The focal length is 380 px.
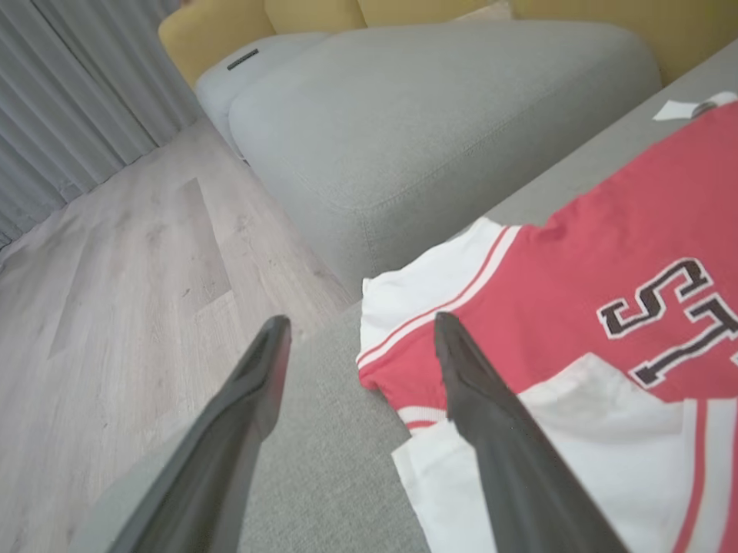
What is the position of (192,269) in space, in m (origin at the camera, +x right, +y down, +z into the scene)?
(-0.618, -0.026, 1.301)

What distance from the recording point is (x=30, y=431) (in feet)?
3.31

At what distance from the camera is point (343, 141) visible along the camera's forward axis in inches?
23.87

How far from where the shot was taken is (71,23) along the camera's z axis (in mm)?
2524

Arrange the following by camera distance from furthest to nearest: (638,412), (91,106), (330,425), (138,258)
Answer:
(91,106)
(138,258)
(330,425)
(638,412)

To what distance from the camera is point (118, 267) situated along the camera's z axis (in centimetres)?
159.8

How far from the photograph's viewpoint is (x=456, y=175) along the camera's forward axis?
19.62 inches

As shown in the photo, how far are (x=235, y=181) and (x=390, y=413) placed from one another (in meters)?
1.73

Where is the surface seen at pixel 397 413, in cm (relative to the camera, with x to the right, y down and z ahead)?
(1.7, 8.5, 22.8)

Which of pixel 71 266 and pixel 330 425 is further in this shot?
pixel 71 266

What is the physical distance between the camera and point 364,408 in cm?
24.1

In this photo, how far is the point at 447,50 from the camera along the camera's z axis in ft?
2.32

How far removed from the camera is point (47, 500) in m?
0.80

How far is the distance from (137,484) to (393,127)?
52.5 cm

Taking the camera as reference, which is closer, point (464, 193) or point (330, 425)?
point (330, 425)

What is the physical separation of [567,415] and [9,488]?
1.32 m

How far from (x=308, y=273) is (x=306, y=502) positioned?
2.737 feet

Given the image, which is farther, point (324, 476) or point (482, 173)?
point (482, 173)

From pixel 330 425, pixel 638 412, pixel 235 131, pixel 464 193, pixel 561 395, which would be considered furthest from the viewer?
pixel 235 131

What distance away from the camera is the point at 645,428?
16.6 centimetres

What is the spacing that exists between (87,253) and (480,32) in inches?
81.86

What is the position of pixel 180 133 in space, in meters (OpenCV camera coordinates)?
(-1.549, -1.178, 3.068)

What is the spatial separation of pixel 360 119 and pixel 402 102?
2.82 inches
